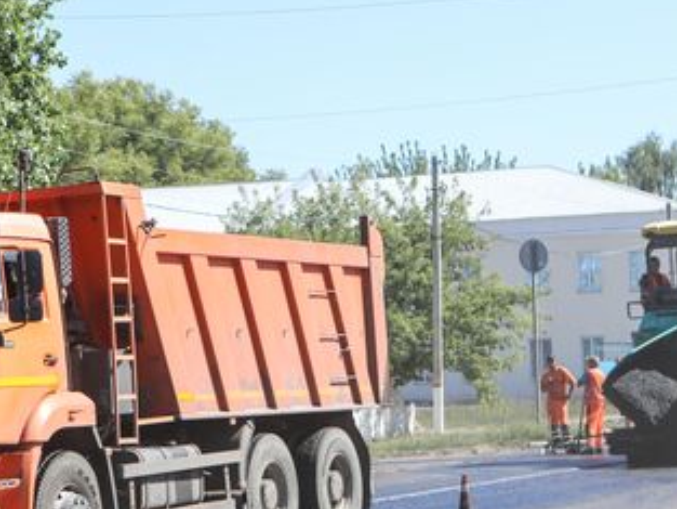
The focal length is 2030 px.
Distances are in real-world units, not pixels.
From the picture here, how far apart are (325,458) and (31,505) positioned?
479 centimetres

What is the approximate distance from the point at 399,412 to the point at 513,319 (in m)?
8.79

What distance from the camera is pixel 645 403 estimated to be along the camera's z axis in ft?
88.8

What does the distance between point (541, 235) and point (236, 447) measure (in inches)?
2376

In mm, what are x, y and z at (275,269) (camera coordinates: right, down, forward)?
(-553, 134, 17858)

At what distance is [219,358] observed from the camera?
16.6 metres

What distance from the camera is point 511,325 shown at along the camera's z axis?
185 ft

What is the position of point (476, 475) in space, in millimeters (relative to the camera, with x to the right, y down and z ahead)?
(1868, 2977, 27316)

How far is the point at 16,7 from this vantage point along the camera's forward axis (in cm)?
2374

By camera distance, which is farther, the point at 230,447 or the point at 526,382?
the point at 526,382

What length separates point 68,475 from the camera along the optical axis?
14450mm

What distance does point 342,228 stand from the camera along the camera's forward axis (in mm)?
58786

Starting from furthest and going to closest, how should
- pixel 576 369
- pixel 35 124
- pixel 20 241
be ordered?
pixel 576 369
pixel 35 124
pixel 20 241

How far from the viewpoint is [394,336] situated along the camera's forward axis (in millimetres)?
53898

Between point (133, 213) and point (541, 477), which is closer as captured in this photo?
point (133, 213)

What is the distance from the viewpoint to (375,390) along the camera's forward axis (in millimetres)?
19588

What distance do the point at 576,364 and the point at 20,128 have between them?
53886 millimetres

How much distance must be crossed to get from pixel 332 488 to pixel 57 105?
895cm

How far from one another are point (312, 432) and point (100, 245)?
3864mm

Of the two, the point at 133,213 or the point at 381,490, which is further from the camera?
the point at 381,490

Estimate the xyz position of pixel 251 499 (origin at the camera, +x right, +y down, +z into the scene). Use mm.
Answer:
(-729, 2059, 17051)

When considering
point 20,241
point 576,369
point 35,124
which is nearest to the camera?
point 20,241

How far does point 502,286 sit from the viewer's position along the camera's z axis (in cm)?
5582
